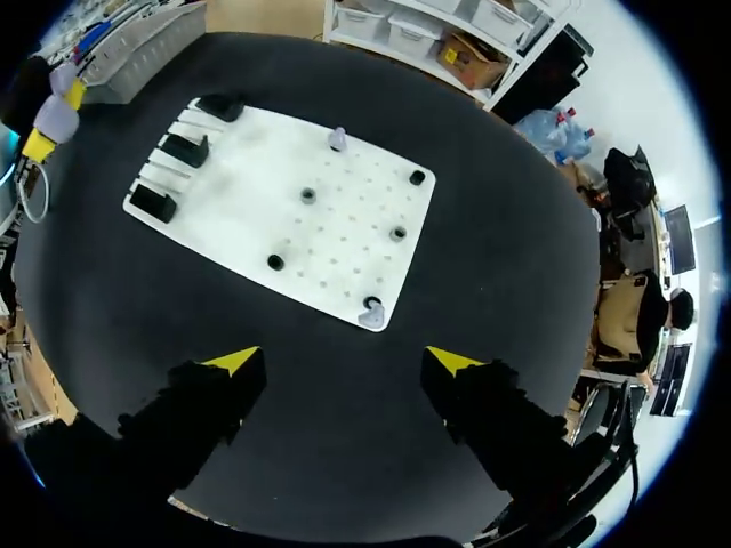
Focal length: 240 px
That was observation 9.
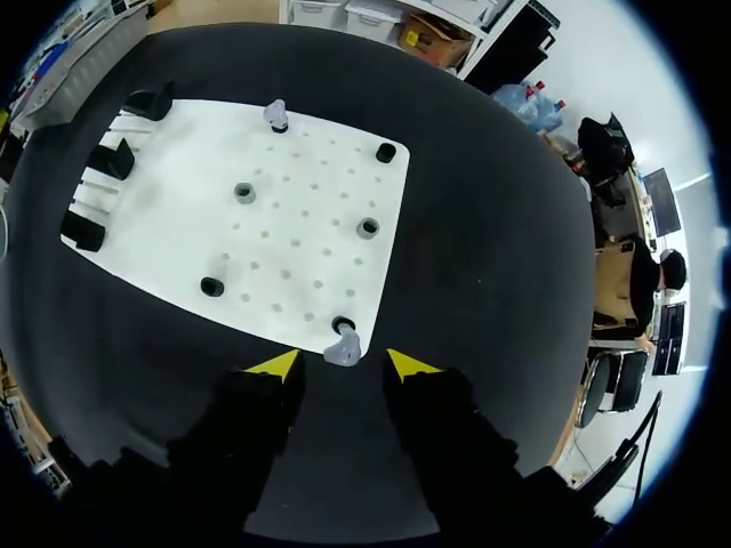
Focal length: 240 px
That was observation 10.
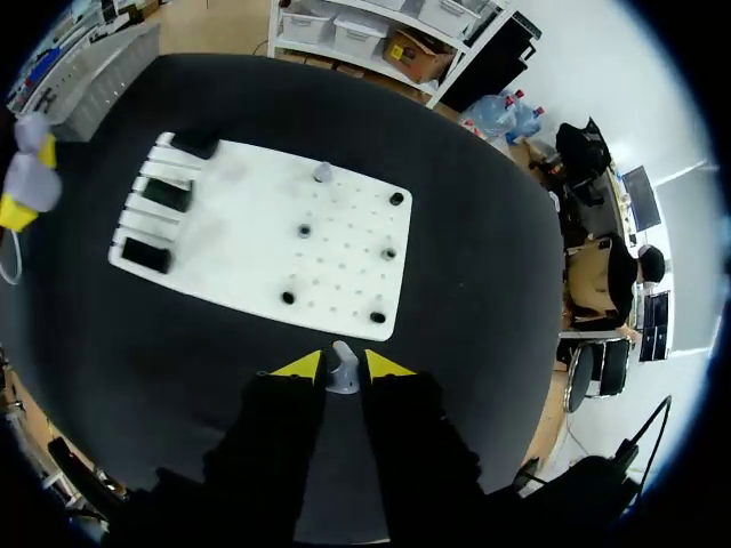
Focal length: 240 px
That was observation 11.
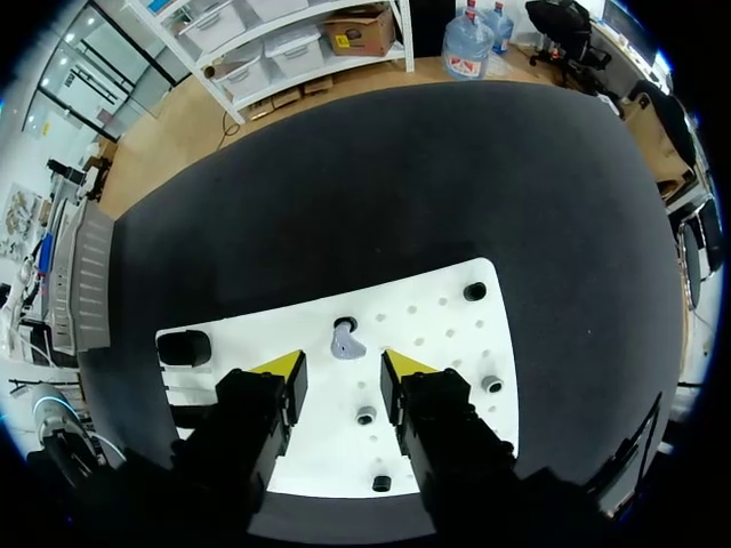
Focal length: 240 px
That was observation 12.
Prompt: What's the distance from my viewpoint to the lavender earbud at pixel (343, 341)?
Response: Around 11.7 centimeters

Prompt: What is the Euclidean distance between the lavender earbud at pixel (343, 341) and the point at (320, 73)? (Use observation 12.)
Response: Around 150.4 centimeters

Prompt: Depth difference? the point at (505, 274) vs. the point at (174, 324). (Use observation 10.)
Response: Around 5.8 centimeters

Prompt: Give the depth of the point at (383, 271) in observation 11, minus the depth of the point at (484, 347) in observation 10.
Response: 5.8 centimeters

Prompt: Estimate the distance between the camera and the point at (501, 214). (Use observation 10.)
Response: Around 19.0 centimeters

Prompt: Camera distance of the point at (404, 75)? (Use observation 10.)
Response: Around 19.4 centimeters

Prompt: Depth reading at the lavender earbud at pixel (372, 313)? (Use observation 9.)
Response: Around 15.8 centimeters

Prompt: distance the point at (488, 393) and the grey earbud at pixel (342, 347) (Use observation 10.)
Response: Around 15.3 centimeters

